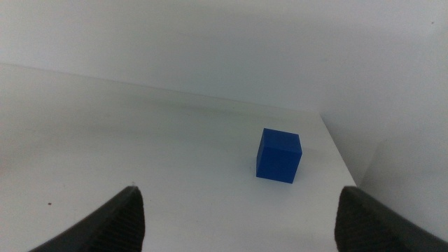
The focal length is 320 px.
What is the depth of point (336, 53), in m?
0.600
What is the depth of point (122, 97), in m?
0.566
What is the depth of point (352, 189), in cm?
11.2
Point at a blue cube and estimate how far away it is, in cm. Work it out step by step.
Pixel: (279, 155)
Edge pixels: (274, 179), (284, 131)
Apparent size = √((284 − 274)² + (179 − 131)²) = 49 px
True size ≈ 6.6 cm
Depth = focal length × true size / apparent size = 320 × 6.6 / 49 = 43.1 cm
